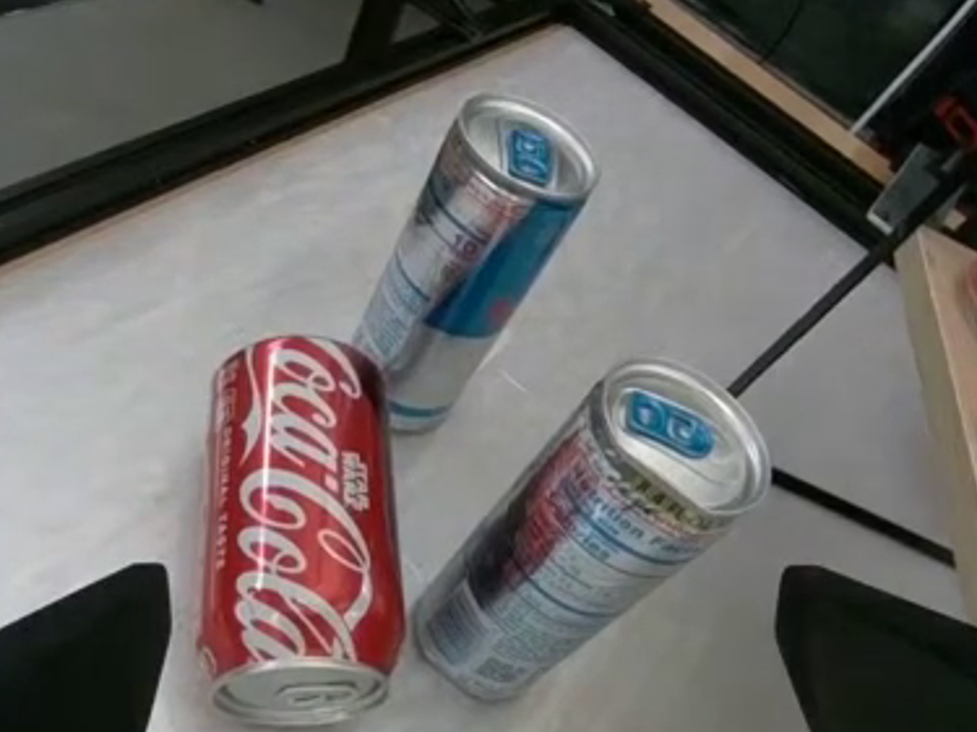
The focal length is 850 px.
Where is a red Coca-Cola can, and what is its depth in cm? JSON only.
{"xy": [306, 608], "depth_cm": 23.5}
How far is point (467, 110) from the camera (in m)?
0.28
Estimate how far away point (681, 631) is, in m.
0.36
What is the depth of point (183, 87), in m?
1.80
